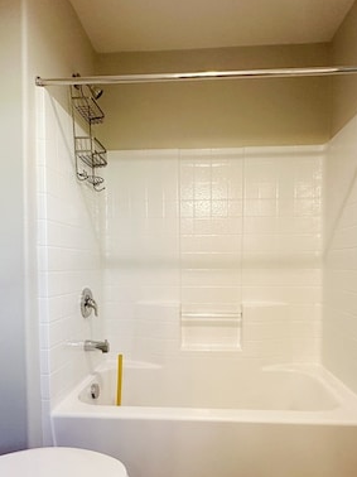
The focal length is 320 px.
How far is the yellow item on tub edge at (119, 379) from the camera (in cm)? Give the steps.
Edge pixels: (120, 353), (118, 406)
True size ≈ 31.1 cm
Apparent size = √((120 − 118)² + (406 − 353)²) = 53 px
Distance from the camera = focal length × true size ÷ apparent size = 320 × 31.1 ÷ 53 = 187.8 cm
